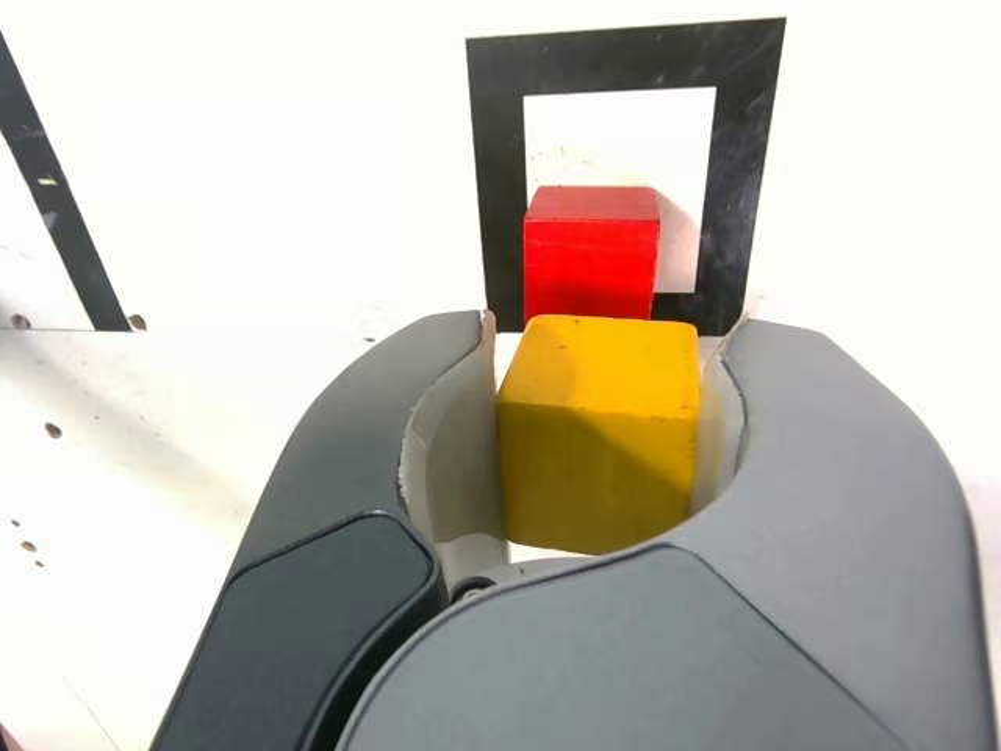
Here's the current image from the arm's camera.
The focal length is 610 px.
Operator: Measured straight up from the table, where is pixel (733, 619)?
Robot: about 18.0 cm
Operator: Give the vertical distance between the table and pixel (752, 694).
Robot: about 18.7 cm
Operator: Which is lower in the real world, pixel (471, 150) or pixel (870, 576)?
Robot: pixel (471, 150)
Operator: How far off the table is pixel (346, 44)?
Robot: about 0.0 cm
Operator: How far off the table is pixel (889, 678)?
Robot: about 18.4 cm
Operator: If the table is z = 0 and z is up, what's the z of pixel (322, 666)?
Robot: about 18.6 cm
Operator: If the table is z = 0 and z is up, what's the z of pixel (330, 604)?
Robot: about 17.9 cm
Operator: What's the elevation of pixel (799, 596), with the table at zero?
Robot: about 17.7 cm
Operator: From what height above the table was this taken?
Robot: about 21.9 cm
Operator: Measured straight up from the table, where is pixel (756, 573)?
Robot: about 17.4 cm
